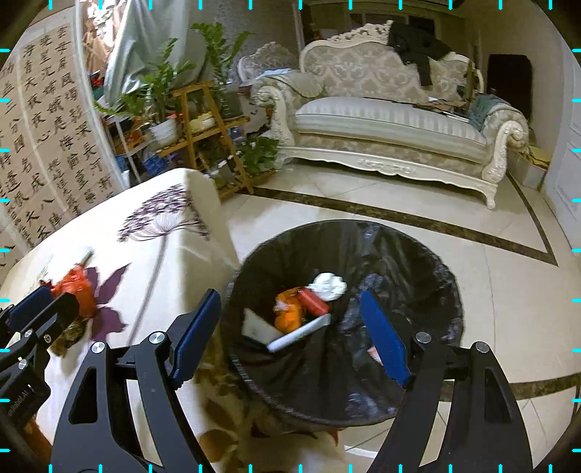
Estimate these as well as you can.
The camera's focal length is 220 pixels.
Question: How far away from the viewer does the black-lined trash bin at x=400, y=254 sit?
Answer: approx. 0.292 m

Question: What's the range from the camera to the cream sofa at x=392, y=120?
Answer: approx. 1.080 m

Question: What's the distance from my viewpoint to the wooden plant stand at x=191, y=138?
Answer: approx. 1.024 m

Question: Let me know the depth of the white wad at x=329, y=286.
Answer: approx. 0.308 m

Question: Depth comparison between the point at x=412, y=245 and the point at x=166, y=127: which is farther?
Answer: the point at x=166, y=127

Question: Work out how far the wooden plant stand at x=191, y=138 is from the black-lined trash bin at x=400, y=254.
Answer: approx. 1.134 m

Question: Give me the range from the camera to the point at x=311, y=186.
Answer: approx. 1.426 m

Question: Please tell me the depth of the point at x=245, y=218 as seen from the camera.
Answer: approx. 1.261 m

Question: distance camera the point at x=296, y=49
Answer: approx. 3.296 m

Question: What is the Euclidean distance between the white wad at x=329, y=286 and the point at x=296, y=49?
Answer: approx. 4.765 m

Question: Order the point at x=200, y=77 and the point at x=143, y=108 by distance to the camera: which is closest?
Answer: the point at x=143, y=108

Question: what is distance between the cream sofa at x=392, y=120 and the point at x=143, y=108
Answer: approx. 1.419 m

